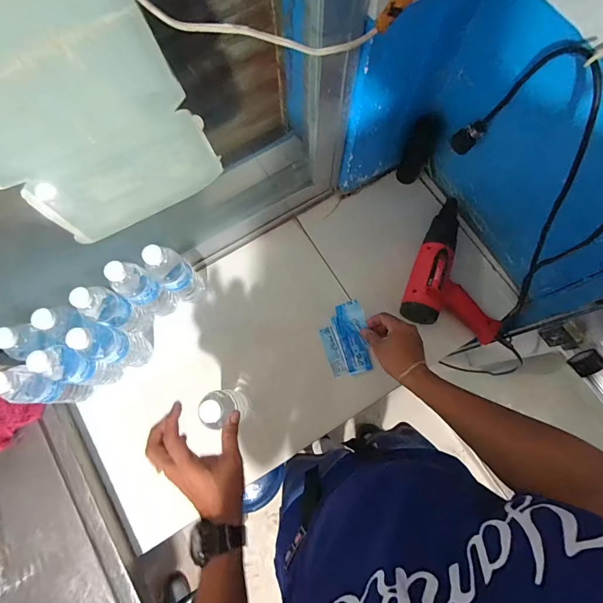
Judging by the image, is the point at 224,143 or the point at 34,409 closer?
the point at 34,409

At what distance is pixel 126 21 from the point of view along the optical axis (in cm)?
32.8

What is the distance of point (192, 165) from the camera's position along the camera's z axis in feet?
1.720

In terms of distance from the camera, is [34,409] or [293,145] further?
[293,145]

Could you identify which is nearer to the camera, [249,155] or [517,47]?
[517,47]

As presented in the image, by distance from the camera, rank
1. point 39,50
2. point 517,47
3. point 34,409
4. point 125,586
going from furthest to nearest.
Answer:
point 34,409 → point 125,586 → point 517,47 → point 39,50

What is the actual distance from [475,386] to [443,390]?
48.4cm

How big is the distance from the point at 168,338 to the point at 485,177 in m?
0.684

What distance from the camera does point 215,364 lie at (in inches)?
28.40

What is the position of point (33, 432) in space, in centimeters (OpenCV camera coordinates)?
(-48.1, 23.6, 65.4)

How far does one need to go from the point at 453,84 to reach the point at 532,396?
690mm

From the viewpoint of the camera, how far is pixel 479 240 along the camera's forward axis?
77.0 centimetres

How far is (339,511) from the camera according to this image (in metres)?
0.439

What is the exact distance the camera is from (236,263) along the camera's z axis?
75.7 centimetres

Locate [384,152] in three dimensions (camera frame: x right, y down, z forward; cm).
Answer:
(17.1, -30.7, 74.9)

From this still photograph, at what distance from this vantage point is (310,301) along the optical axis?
0.763m

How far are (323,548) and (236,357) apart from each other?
406 millimetres

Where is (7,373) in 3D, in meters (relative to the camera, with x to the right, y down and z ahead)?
(-0.425, 0.104, 0.526)

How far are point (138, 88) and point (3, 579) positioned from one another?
2.509 feet

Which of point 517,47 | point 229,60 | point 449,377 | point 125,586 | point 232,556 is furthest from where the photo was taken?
point 449,377

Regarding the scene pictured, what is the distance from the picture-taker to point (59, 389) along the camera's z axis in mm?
606

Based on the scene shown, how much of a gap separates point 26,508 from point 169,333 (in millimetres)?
375

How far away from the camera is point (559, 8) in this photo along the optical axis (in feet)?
1.388
